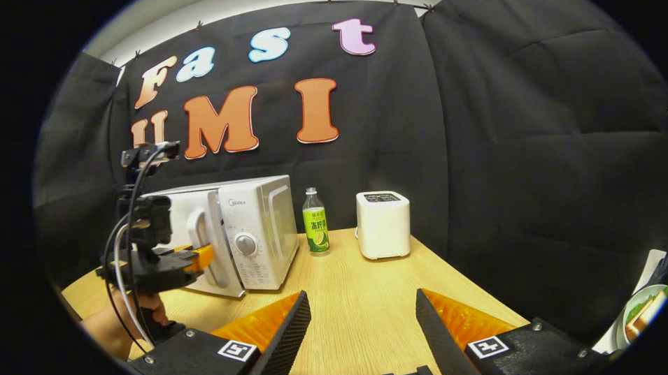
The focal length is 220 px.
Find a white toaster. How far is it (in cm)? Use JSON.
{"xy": [384, 223], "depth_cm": 50.4}
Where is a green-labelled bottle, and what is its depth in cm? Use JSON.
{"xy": [315, 223], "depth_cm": 57.4}
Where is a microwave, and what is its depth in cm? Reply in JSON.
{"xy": [257, 230], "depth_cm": 36.3}
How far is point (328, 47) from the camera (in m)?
0.76
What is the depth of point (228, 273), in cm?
32.6
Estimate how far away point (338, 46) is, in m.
0.77
